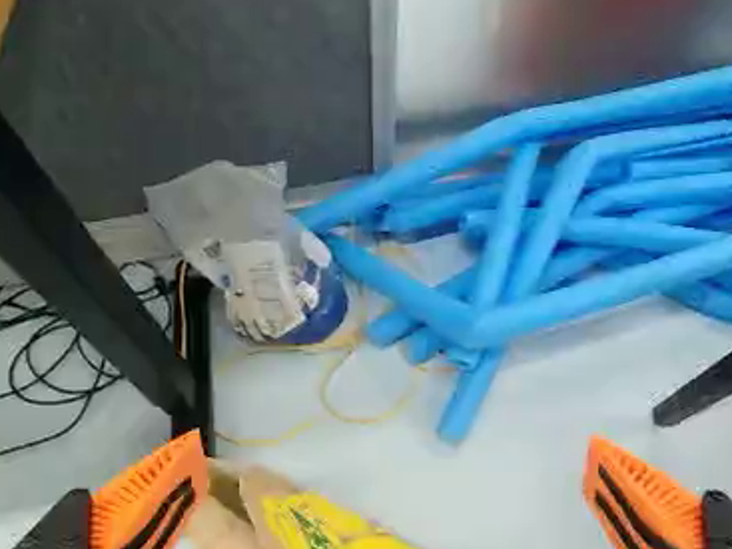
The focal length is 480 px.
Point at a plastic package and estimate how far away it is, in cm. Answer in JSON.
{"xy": [222, 212], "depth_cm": 77.0}
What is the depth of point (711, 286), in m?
1.021
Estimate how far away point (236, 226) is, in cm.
78.2
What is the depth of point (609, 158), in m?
0.962
